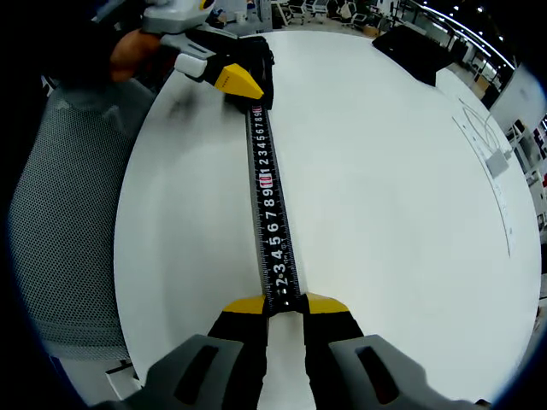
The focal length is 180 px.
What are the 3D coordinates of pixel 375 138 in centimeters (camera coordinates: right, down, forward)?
(10.7, -8.1, 17.4)

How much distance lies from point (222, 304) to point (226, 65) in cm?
21.3

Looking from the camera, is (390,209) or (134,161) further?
(134,161)

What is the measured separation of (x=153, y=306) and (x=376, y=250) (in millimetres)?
207

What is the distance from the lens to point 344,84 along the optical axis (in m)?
0.214

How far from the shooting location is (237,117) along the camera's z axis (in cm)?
19.1

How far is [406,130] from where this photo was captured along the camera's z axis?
180 millimetres

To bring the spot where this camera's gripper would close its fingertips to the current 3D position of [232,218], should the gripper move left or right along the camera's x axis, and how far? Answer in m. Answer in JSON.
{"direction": "left", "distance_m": 0.044}

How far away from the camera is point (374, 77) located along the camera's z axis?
0.230 m

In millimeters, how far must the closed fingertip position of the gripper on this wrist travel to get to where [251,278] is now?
28

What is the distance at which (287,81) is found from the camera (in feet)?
0.712

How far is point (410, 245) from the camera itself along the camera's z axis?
0.433 feet

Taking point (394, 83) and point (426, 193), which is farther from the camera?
point (394, 83)

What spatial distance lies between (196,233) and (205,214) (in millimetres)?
19

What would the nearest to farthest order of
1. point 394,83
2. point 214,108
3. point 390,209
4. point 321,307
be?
point 321,307, point 390,209, point 214,108, point 394,83

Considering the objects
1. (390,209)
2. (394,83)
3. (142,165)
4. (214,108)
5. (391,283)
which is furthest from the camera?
(394,83)

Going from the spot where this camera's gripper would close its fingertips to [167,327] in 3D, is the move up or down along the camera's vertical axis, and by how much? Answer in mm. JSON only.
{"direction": "down", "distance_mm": 44}

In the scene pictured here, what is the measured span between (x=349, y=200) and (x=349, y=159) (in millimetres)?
44

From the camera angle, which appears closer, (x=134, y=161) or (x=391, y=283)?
(x=391, y=283)

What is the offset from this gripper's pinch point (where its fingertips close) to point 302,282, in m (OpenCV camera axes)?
(0.012, -0.008, 0.003)

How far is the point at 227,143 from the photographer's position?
0.177 meters

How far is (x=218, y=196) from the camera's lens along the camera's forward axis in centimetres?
15.6

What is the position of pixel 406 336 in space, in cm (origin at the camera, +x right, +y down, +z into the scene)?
(11.2, 11.3, 10.3)

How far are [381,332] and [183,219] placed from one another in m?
0.201

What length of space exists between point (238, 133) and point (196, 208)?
9.2cm

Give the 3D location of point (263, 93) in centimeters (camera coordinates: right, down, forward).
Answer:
(-1.7, -11.6, 15.3)

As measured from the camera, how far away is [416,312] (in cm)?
11.0
